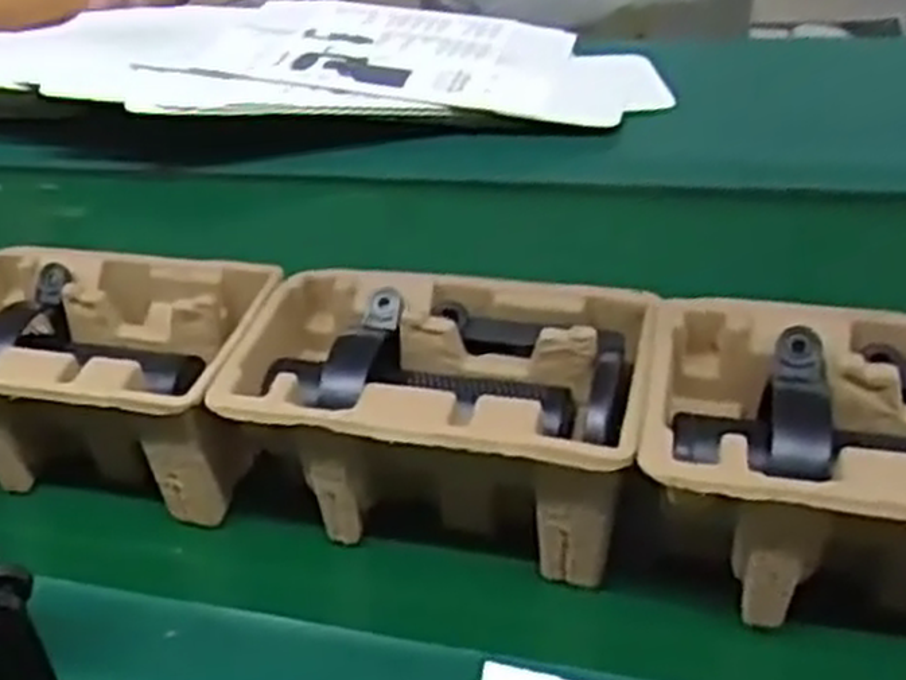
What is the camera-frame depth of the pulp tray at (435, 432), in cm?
61.0
